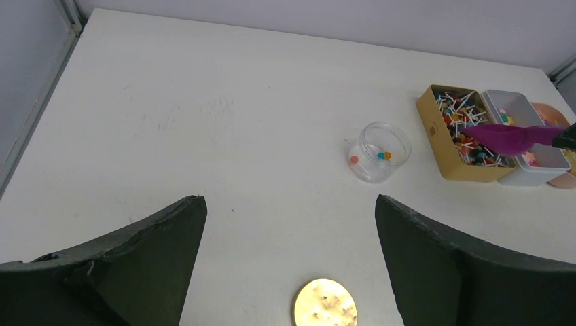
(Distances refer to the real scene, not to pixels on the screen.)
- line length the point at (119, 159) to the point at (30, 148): 4.9 in
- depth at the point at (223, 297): 14.2 in
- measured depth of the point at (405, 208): 4.6 in
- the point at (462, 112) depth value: 23.4 in
